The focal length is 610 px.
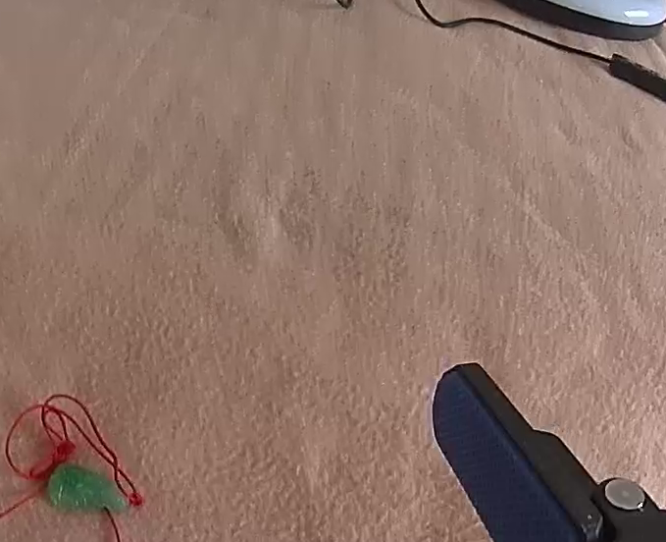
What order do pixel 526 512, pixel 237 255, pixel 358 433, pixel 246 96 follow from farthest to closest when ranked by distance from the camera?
pixel 246 96 → pixel 237 255 → pixel 358 433 → pixel 526 512

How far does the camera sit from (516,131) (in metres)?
0.336

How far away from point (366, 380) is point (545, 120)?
21.1 cm

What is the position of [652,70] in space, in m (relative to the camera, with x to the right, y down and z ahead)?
(0.252, -0.136, 0.395)

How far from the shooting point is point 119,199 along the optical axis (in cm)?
26.7

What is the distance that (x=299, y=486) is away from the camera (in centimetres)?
20.6

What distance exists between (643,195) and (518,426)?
277mm

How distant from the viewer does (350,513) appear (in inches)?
7.98

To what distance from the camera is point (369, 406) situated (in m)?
0.227

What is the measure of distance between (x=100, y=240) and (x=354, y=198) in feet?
0.393

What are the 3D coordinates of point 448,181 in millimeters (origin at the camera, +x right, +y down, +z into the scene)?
(60, -44, 303)

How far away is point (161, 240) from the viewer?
0.256 meters

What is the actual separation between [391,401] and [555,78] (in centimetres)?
26.6

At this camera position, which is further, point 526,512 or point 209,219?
point 209,219

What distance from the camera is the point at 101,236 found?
0.253 metres

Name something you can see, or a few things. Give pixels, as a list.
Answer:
- red cord (60, 449)

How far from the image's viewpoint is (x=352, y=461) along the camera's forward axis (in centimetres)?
21.4

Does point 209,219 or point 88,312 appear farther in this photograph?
point 209,219
